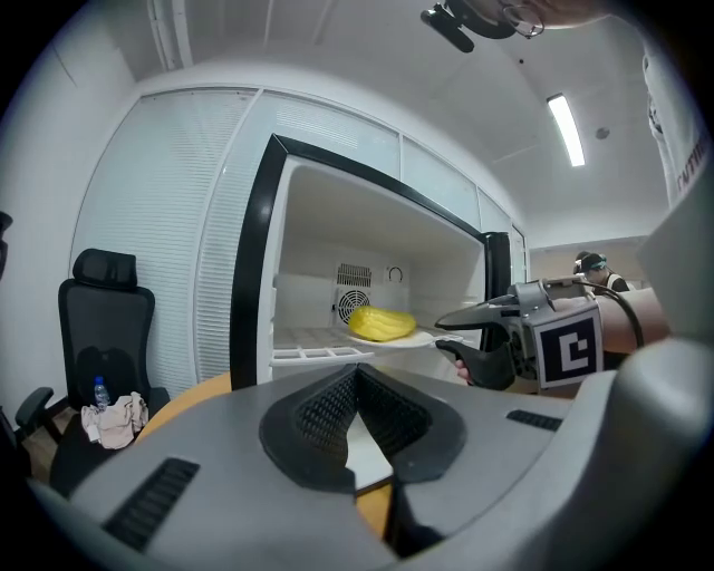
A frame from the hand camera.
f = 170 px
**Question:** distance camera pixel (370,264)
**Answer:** Close to 40.0 cm.

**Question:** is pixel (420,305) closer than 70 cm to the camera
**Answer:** yes

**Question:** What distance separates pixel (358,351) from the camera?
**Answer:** Around 20.5 cm.

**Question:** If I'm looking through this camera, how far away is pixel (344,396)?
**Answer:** 8.7 cm from the camera.

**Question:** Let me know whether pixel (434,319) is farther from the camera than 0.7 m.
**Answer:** no

